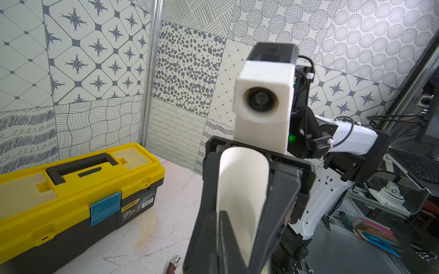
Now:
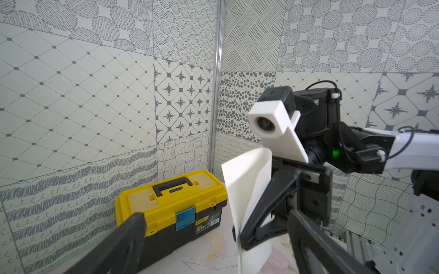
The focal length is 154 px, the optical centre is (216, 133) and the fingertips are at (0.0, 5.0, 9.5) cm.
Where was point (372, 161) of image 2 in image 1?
[323, 149]
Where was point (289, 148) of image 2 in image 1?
[272, 136]
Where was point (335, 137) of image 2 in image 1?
[297, 122]
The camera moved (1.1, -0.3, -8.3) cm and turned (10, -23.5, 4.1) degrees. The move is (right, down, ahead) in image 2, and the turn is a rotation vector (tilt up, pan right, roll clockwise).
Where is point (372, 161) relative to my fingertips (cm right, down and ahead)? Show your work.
Match in image 1: (323, 149)
Lens distortion: small
Corrected for the turn = (323, 149) rotated by (-10, 23.5, -4.1) degrees = (478, 179)
Parallax in x = 478 - 372 = 106 px
Pixels from centre = 478 - 216 = 262 px
Depth = (focal length * move right - pixels from centre * move ahead) / parallax = (154 * 1.1 - 262 * (-8.3)) / 106 = (169.4 - (-2174.6)) / 106 = 2344 / 106 = 22.1 cm
Right of the camera: about 22.4 cm
Down from the camera: about 3.8 cm
From the fingertips = (right, down, depth) - fingertips = (22.4, 3.8, 22.1) - (0.0, 5.0, 9.5) = (22.4, -1.2, 12.6) cm
Is that point where the fingertips would close? no
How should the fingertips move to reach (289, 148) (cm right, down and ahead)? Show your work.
Match in image 1: (272, 136)
Lens distortion: small
Corrected for the turn = (272, 136) rotated by (-10, 23.5, -4.1) degrees = (366, 161)
Parallax in x = 366 - 289 = 77 px
Pixels from centre = 366 - 216 = 150 px
Depth = (focal length * move right - pixels from centre * move ahead) / parallax = (154 * 1.1 - 150 * (-8.3)) / 77 = (169.4 - (-1245)) / 77 = 1414.4 / 77 = 18.4 cm
Right of the camera: about 8.6 cm
Down from the camera: about 1.6 cm
From the fingertips = (right, down, depth) - fingertips = (8.6, 1.6, 18.4) - (0.0, 5.0, 9.5) = (8.6, -3.4, 8.9) cm
Is that point where the fingertips would close? no
